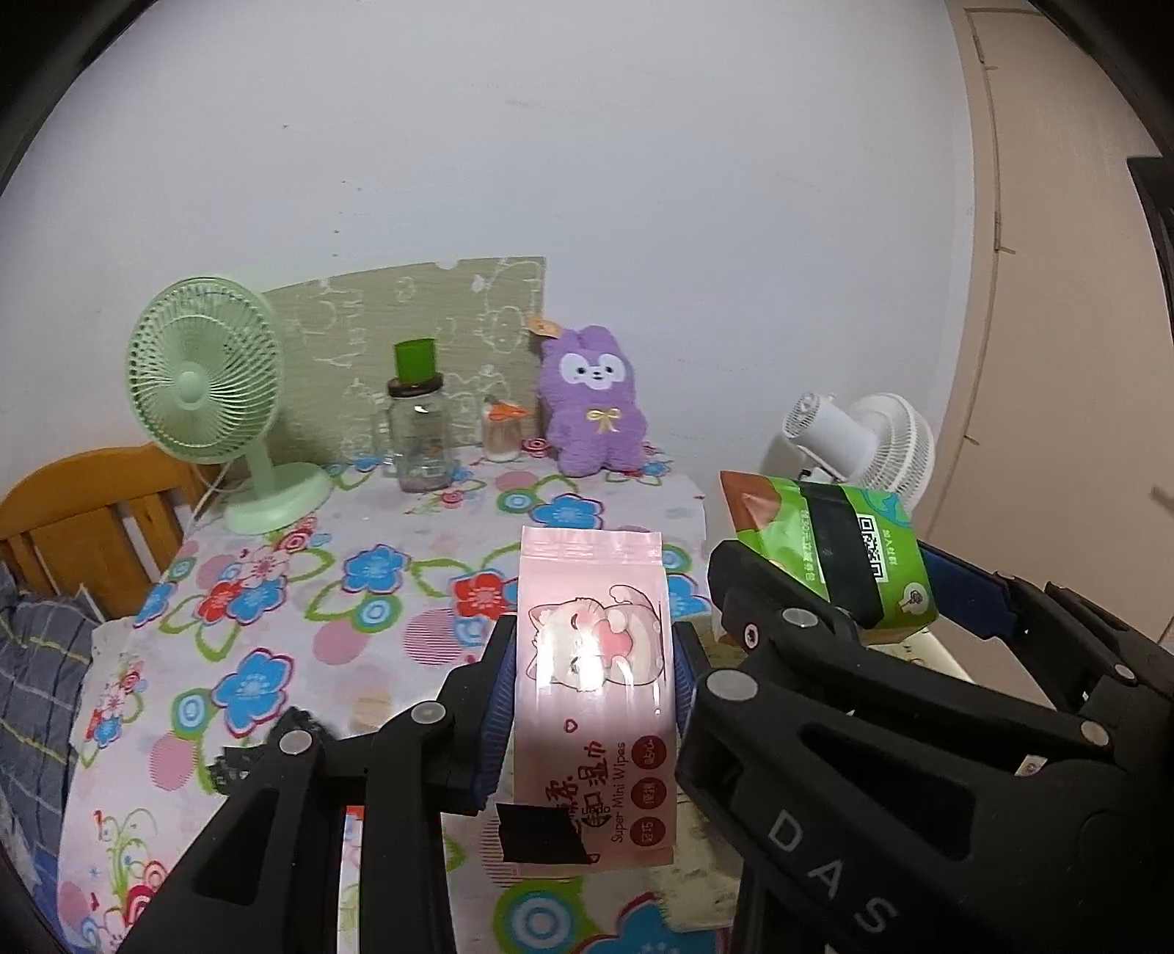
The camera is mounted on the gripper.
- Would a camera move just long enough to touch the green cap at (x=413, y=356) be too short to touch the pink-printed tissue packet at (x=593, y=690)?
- no
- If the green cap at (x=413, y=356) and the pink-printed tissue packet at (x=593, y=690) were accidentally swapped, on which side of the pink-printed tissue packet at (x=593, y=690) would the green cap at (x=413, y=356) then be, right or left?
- right
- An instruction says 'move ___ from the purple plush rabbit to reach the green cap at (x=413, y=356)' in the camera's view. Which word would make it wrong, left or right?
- right
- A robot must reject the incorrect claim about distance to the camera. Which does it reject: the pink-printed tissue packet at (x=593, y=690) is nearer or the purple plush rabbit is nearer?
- the purple plush rabbit is nearer
